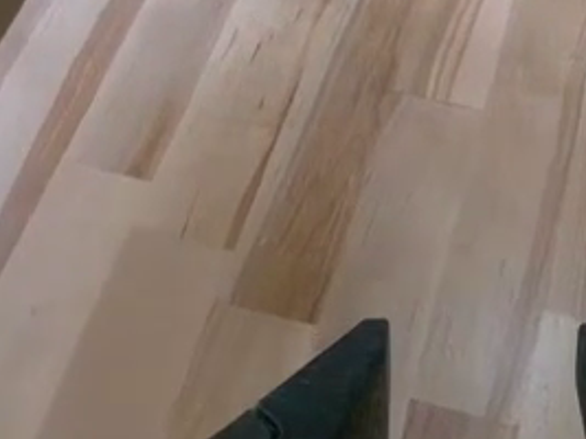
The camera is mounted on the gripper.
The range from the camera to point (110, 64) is 14.3 inches.
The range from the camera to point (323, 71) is 13.6 inches.
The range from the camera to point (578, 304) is 11.0 inches.
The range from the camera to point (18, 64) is 14.5 inches.
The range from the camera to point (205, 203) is 12.7 inches.
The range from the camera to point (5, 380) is 11.8 inches.
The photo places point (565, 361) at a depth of 10.6 inches.
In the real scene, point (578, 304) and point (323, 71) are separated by 6.4 inches, point to point.
